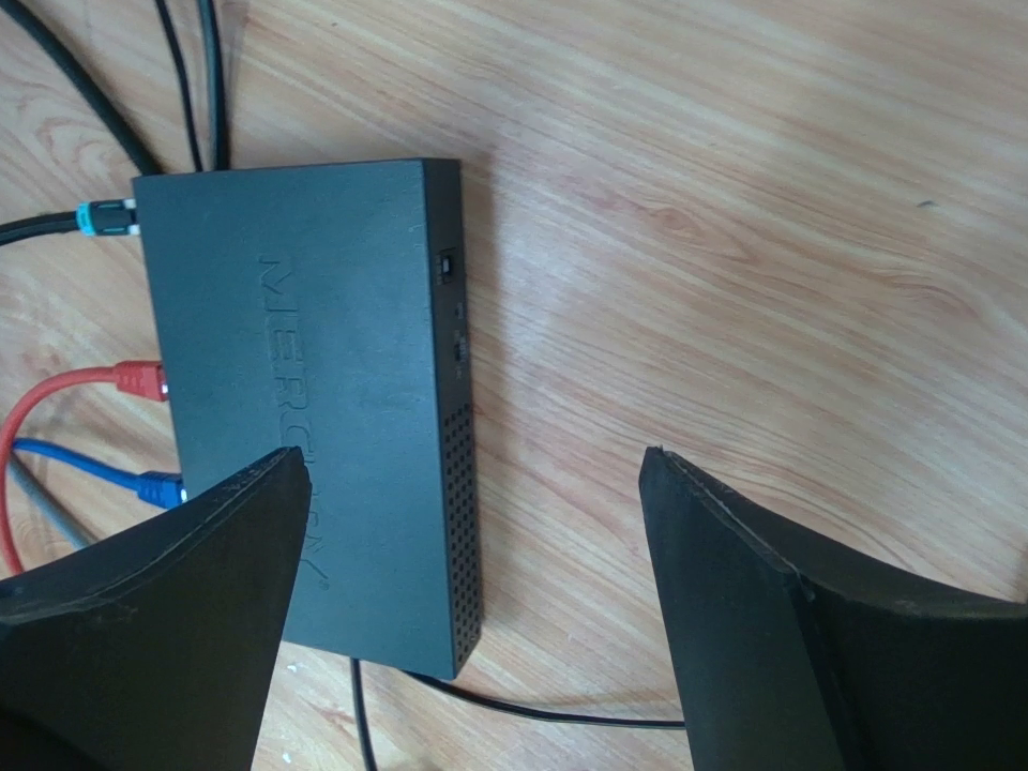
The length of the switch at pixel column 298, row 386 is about 15.7cm.
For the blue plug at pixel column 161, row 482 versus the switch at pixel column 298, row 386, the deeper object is the blue plug.
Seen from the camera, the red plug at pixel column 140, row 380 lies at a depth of 24.6cm.
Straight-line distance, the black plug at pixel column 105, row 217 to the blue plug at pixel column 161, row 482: 9.7cm.
